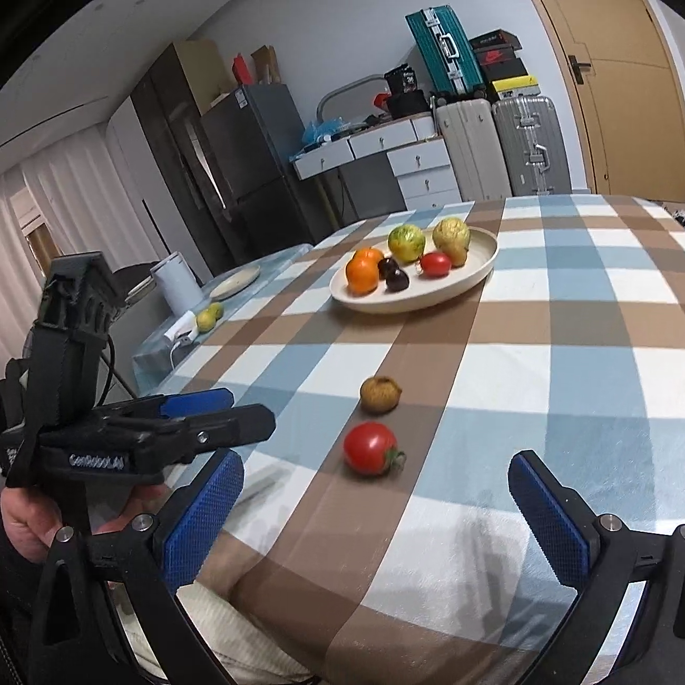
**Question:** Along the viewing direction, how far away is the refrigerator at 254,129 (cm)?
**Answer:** 170.3 centimetres.

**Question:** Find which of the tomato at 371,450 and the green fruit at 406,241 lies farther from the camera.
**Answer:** The green fruit.

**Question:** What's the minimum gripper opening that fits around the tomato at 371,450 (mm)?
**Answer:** 32 millimetres.

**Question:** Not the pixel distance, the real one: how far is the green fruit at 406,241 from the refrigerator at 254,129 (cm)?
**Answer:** 217.7 centimetres.

